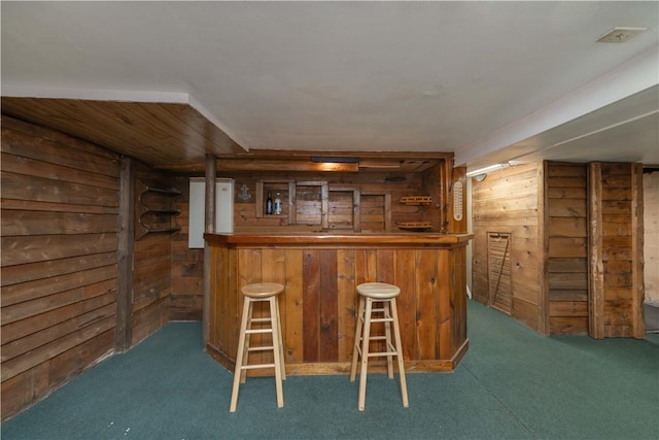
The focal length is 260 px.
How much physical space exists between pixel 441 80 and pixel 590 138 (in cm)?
165

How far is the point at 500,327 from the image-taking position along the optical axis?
10.3 feet

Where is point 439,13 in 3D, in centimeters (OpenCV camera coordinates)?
(43, -80, 101)

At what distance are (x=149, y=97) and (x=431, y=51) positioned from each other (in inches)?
63.6

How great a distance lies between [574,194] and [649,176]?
6.98ft

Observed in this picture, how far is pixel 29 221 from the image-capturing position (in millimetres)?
1868

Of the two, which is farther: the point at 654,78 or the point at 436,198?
the point at 436,198

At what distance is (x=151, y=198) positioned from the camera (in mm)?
3127

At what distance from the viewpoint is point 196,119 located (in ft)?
6.10

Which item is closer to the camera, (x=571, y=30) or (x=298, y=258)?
(x=571, y=30)

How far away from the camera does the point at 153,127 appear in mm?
1961

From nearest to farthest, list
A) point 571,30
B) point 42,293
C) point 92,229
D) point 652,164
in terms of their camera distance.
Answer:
point 571,30 < point 42,293 < point 92,229 < point 652,164

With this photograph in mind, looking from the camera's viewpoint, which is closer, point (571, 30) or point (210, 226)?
point (571, 30)

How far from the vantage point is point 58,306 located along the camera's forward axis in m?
2.08

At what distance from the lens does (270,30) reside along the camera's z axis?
1091 mm

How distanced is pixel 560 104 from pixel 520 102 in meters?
0.24

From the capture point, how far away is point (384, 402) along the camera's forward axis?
6.09 ft

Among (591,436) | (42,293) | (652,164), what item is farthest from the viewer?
(652,164)

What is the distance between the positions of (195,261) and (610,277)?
5046 mm

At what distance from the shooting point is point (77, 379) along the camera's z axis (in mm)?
2188

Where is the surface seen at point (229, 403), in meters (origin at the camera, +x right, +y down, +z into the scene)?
(-0.72, 1.32, 1.86)

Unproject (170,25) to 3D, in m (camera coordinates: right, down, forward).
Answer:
(-0.65, -0.80, 1.06)

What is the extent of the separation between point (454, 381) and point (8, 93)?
356 cm
